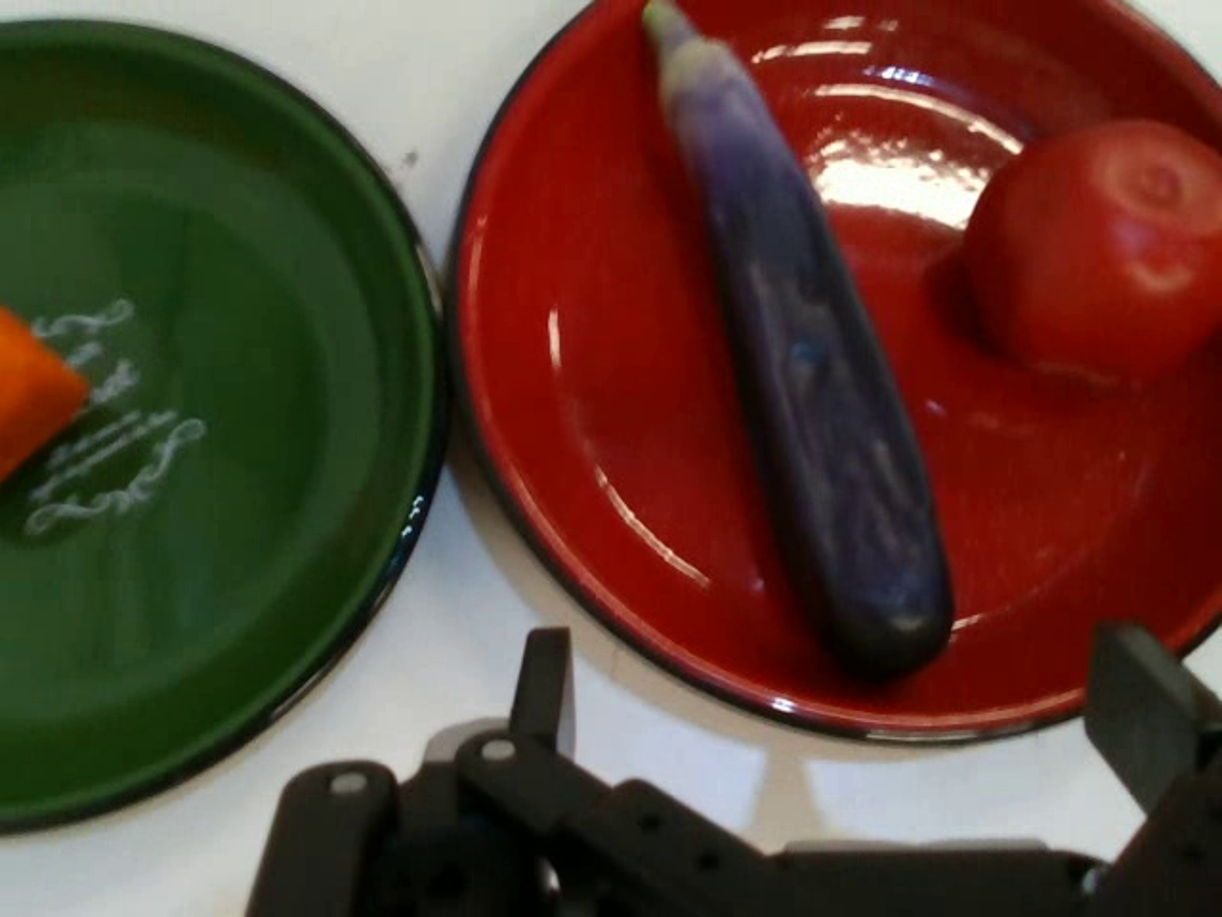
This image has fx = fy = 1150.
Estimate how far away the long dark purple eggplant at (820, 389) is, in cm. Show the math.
Actual span ≈ 18.7 cm
Opposite edges: (730, 49), (897, 675)
Span in pixels = √((897 − 730)² + (675 − 49)²) = 648 px
Distance from the camera = focal length × actual span ÷ span in pixels = 1150 × 18.7 ÷ 648 = 33.2 cm
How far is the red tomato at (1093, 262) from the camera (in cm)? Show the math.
Actual span ≈ 6.9 cm
Opposite edges: (1093, 127), (1093, 375)
Span in pixels = 375 − 127 = 248 px
Distance from the camera = focal length × actual span ÷ span in pixels = 1150 × 6.9 ÷ 248 = 32.0 cm
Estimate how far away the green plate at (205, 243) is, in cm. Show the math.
Actual span ≈ 20.2 cm
Opposite edges: (222, 52), (222, 753)
Span in pixels = 753 − 52 = 701 px
Distance from the camera = focal length × actual span ÷ span in pixels = 1150 × 20.2 ÷ 701 = 33.1 cm
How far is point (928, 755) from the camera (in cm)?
32.3
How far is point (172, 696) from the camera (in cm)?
31.2
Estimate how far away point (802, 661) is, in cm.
32.0
